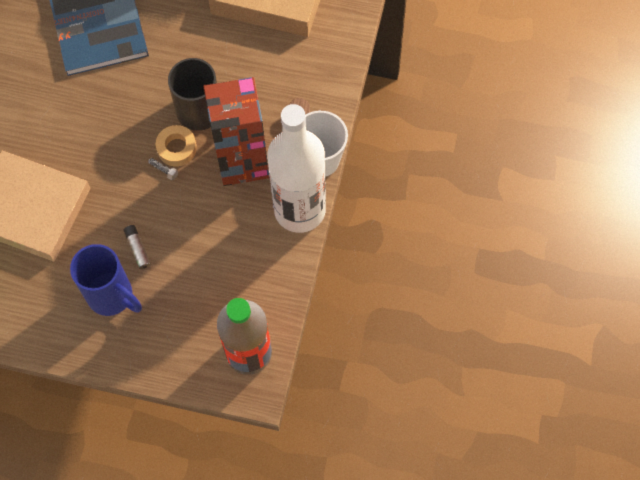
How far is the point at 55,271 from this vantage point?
69.27 inches

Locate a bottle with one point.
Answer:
(244,336)

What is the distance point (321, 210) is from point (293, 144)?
0.693 feet

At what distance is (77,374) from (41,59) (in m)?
0.510

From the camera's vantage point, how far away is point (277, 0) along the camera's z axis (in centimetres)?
186.8

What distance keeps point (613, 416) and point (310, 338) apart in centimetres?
59.3

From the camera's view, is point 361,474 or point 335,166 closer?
point 335,166

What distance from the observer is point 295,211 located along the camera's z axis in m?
1.701

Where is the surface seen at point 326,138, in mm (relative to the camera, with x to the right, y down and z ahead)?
(10, -150, 1807)

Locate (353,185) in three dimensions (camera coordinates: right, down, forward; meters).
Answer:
(0.068, -0.111, 2.477)

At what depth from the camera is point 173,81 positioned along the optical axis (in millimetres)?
1787

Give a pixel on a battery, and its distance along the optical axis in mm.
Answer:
(137, 247), 1752 mm

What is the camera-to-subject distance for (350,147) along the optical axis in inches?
98.73

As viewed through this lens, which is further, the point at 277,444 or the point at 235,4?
the point at 277,444

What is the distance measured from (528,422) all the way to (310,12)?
914 millimetres

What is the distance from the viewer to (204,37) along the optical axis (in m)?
1.896

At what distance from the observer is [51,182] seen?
1.779 m

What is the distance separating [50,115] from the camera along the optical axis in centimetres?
185.0

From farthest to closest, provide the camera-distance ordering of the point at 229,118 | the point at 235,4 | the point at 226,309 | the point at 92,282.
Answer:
1. the point at 235,4
2. the point at 92,282
3. the point at 229,118
4. the point at 226,309
